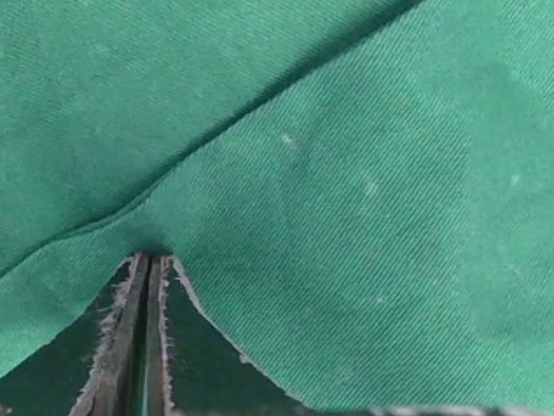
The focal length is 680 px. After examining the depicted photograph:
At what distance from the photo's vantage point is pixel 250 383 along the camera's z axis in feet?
0.27

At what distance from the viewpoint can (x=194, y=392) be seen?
0.260 ft

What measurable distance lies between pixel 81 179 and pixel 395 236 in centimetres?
6.5

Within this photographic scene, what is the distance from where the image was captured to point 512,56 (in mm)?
131

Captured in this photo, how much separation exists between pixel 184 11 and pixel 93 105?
2.5 cm

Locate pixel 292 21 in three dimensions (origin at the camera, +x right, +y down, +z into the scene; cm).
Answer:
(0.3, -3.4, 12.5)

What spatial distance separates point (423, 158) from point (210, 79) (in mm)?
44

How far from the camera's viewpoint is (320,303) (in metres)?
0.15

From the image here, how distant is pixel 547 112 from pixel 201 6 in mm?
69

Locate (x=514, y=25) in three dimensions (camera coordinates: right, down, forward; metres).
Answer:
(0.043, -0.034, 0.128)

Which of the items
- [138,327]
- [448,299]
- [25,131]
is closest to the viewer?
[138,327]

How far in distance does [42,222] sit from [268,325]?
0.05m

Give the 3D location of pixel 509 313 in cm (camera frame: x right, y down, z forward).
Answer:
(4.9, 2.2, 15.4)

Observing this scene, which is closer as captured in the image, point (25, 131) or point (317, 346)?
point (25, 131)

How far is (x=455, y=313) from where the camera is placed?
0.15 meters

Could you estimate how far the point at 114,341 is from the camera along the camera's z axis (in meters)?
0.10

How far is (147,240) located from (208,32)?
0.04 metres

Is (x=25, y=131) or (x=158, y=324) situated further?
(x=25, y=131)

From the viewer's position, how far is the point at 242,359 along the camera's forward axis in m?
0.09

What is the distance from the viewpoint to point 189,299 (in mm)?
115

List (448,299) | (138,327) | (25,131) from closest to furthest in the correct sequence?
(138,327) → (25,131) → (448,299)

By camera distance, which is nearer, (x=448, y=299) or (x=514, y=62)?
(x=514, y=62)

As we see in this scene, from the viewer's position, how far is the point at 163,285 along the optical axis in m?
0.12
